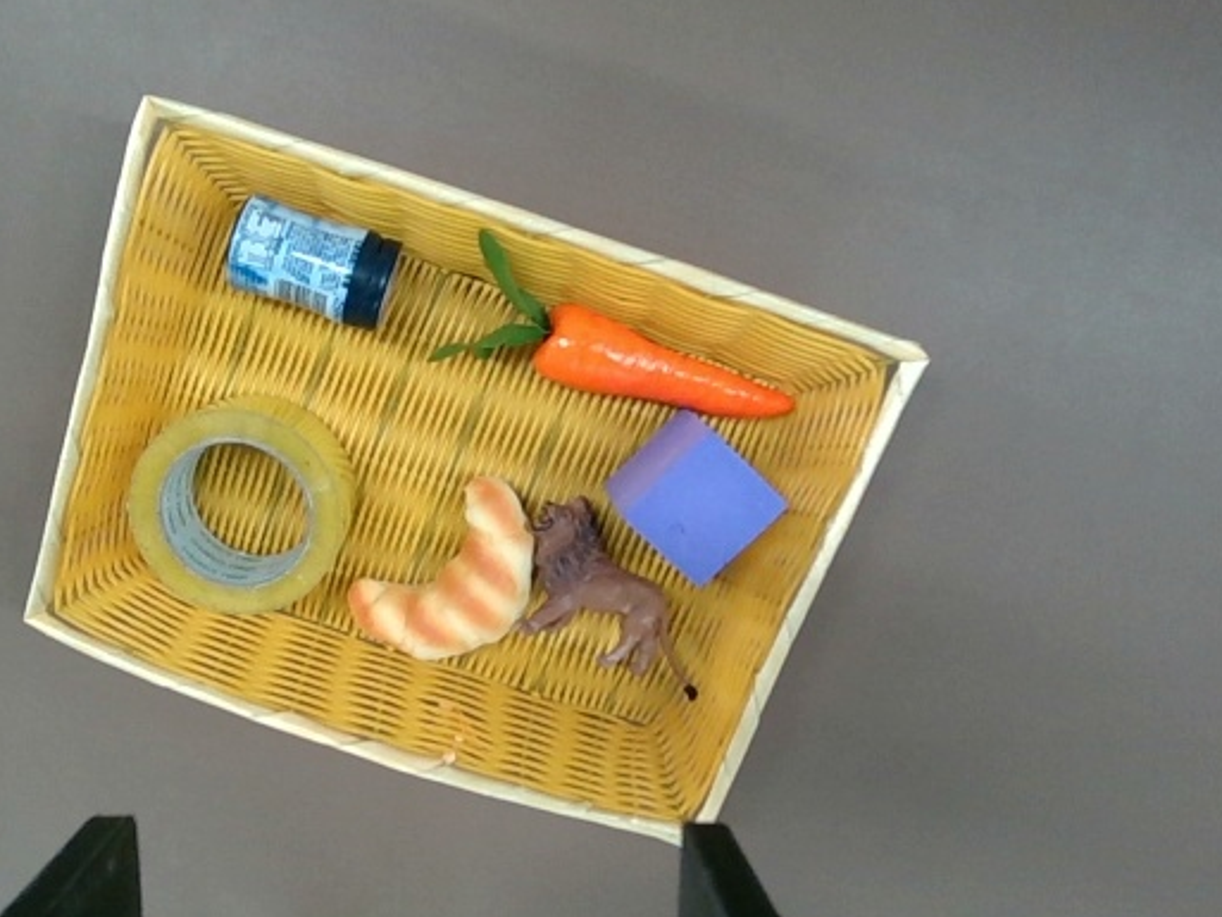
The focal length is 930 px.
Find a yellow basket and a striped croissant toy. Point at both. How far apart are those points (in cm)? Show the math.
Yellow basket: at (525, 720), depth ≈ 53.5 cm
Striped croissant toy: at (444, 618), depth ≈ 50.5 cm
Offset in the image plane ≈ 7.8 cm
Depth offset = 53.5 − 50.5 = 3.0 cm
Straight-line distance = √(offset in the image plane² + depth offset²) = √(7.8² + 3.0²) = 8.4 cm
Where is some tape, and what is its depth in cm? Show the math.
Location: (222, 577)
Edges: (208, 411), (283, 606)
Size in the image = √((283 − 208)² + (606 − 411)²) = 209 px
True size ≈ 10.9 cm
Depth = focal length × true size / size in the image = 930 × 10.9 / 209 = 48.5 cm
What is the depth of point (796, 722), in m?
0.55
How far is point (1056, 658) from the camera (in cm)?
53.6
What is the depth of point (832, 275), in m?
0.49
